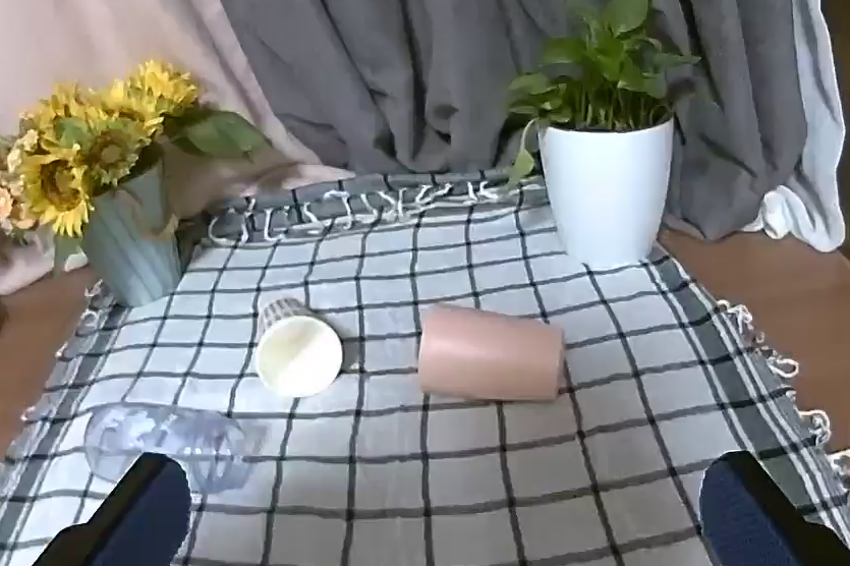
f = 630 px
**Question:** If I add a logo on one half, which half keeps it off the white cup, left or right?
1. left 2. right
**Answer:** 2.

**Question:** With col = 1 - int(2 * x / width), which index would the white plant pot at x=607, y=178 get, column 1 or column 0?
1. column 1 2. column 0
**Answer:** 2.

**Question:** After spinning the image half a turn, is the white cup on the right-hand side?
1. no 2. yes
**Answer:** 2.

